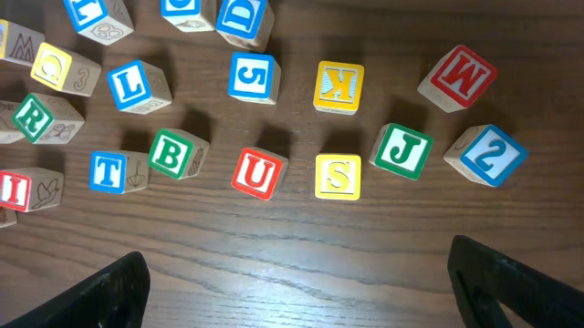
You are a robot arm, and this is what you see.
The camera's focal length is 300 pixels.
<question>If a person looks straight into the lens, is the yellow cube at x=338, y=181 on their right side relative to the yellow-topped end cube at x=51, y=65? Format: JSON</question>
<answer>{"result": "no"}</answer>
<question>Turn this photo 90° to the right: does the yellow cube at x=338, y=181 end up above or below the yellow-topped end cube at x=51, y=65? Format: JSON</question>
<answer>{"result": "below"}</answer>
<question>In a 1x2 grid whose cells are indexed by decreasing x, which cell contains the green-topped cube at x=402, y=147, column 0 or column 1? Format: JSON</question>
<answer>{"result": "column 0"}</answer>
<question>If objects in the photo were listed from top to bottom, which of the yellow-topped end cube at x=51, y=65 or the green-topped cube at x=402, y=147 would come earlier? Format: JSON</question>
<answer>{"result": "the yellow-topped end cube"}</answer>
